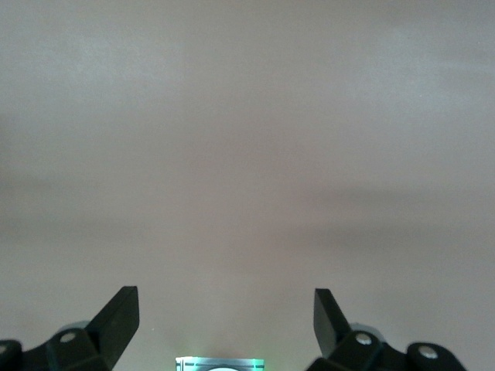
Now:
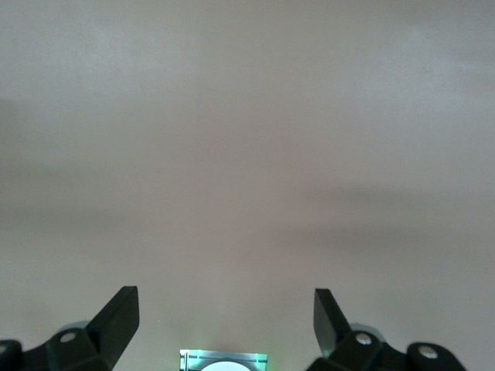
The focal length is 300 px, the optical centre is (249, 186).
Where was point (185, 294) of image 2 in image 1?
[179, 301]
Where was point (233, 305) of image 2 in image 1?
[227, 311]
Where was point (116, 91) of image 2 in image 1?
[102, 101]
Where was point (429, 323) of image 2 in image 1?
[425, 321]
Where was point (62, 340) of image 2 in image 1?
on the gripper
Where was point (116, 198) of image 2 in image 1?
[106, 207]
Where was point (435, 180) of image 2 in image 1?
[424, 178]
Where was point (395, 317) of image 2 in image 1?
[390, 316]
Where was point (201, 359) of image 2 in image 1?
[197, 366]
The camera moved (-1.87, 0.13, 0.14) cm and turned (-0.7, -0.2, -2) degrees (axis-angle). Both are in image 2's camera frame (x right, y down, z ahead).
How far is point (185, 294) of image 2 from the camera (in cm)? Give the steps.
Same point in image 1: (179, 301)
Lens distortion: small
Without the rotation = (179, 301) rotated by (0.7, 0.2, 2) degrees = (177, 294)
Shift in x = 177 - 185 = -8 px, too small to triangulate
Depth: about 62.3 cm
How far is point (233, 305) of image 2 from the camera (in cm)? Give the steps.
Same point in image 1: (227, 311)
Lens distortion: small
Without the rotation = (227, 311) rotated by (0.7, 0.2, 2) degrees = (224, 306)
Shift in x = 224 - 233 = -9 px, too small to triangulate
Depth: about 63.1 cm
